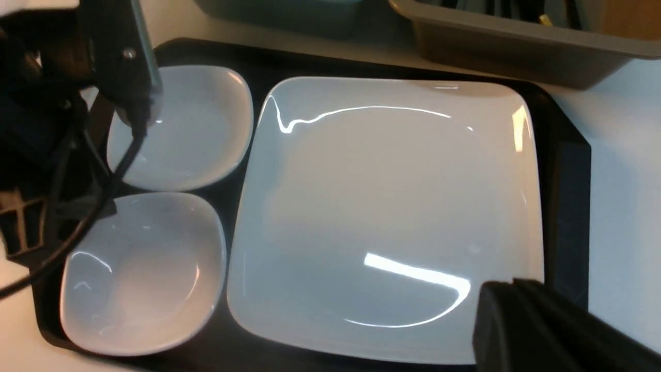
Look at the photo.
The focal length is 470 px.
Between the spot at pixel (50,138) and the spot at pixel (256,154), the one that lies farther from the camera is the spot at pixel (256,154).
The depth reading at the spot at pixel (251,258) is 38.1 cm.
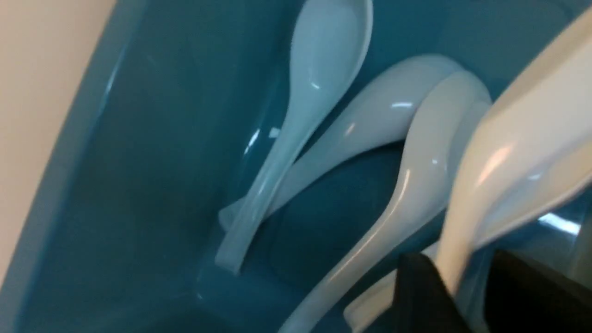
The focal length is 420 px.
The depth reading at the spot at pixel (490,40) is 19.9 cm.
